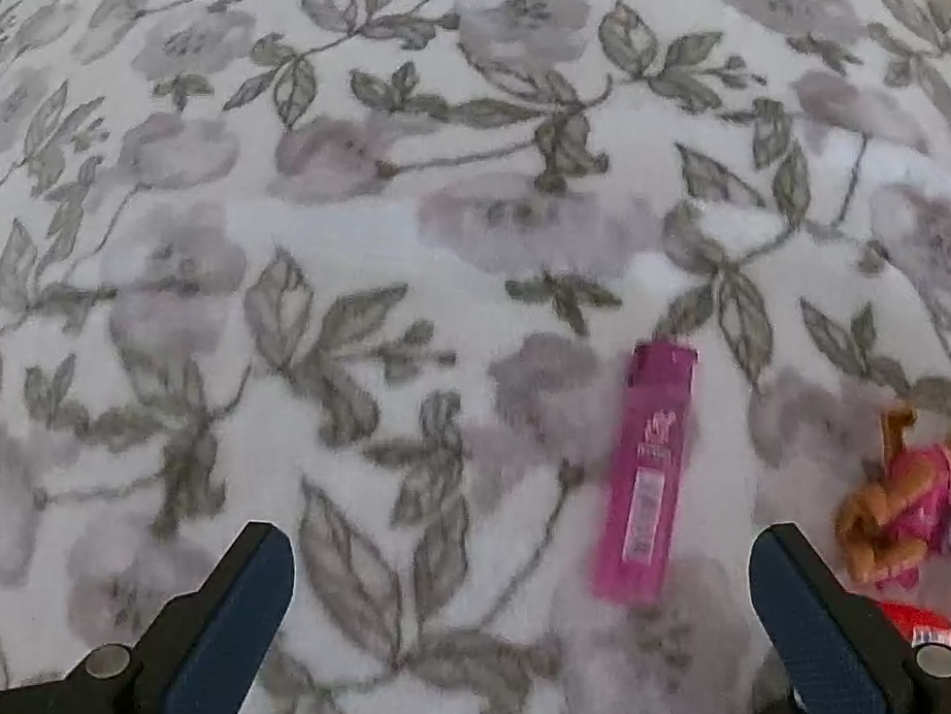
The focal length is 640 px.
Input: Would the horizontal pixel coordinate of the centre be smaller than that of the pink lighter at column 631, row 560?
Output: yes
Input: Because of the pink lighter, which side of the frame is the safe lane, left or right?
Output: left
